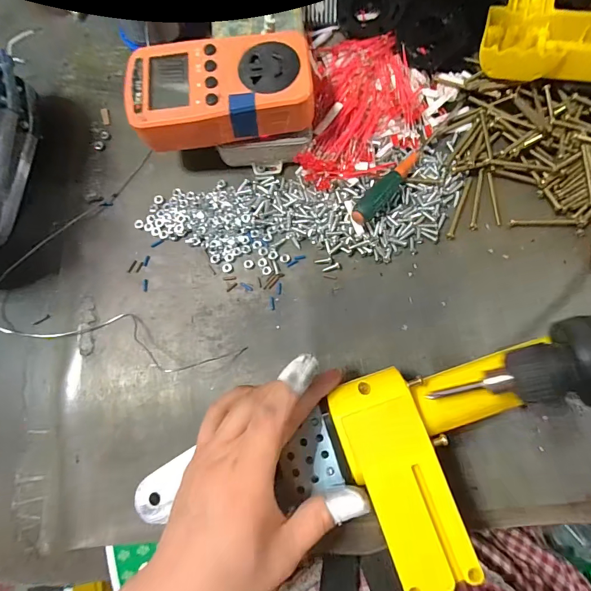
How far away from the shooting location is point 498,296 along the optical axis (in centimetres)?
27.6

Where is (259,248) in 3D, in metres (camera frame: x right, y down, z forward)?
(-0.028, -0.036, 0.287)

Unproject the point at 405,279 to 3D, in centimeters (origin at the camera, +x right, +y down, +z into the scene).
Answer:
(8.4, -1.2, 27.9)

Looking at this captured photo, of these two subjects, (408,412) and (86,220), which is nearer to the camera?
(408,412)

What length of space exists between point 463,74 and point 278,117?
18.2 cm

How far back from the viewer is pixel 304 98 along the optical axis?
9.63 inches

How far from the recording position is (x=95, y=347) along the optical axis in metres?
0.271

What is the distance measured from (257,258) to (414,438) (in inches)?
6.53

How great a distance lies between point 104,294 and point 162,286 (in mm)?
46

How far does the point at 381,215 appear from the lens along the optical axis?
0.285m

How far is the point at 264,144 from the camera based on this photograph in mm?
279

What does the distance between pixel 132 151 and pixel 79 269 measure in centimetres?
11.0

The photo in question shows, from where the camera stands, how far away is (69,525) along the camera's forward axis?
0.241 meters

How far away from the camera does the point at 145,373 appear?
266 mm

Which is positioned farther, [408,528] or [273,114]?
[273,114]

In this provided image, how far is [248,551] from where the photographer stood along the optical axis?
177 millimetres

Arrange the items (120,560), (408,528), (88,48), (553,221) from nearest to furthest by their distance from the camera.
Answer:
(408,528), (120,560), (553,221), (88,48)

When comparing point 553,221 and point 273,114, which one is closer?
point 273,114

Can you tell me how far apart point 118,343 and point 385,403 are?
19.5cm

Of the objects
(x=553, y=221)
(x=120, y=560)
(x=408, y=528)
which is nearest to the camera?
(x=408, y=528)

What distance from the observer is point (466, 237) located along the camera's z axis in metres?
0.286

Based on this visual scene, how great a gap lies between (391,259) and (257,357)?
126mm

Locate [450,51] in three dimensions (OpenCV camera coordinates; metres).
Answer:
(0.133, -0.209, 0.313)
